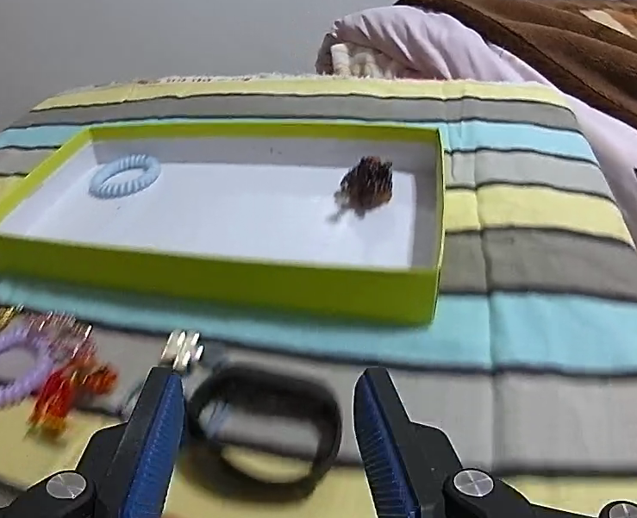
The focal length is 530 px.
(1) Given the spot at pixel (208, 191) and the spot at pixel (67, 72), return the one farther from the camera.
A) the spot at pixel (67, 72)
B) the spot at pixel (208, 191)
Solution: A
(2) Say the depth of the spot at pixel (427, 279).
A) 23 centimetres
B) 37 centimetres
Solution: A
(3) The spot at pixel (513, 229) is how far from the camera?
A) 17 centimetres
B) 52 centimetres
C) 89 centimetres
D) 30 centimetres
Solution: D
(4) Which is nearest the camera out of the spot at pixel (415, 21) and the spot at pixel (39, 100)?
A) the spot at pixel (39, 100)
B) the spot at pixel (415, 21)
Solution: B
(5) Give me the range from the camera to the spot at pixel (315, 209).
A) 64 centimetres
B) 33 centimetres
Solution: B
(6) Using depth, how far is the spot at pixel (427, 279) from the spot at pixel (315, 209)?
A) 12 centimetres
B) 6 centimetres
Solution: A
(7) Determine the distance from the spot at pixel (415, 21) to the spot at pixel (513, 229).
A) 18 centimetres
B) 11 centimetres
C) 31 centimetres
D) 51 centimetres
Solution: D
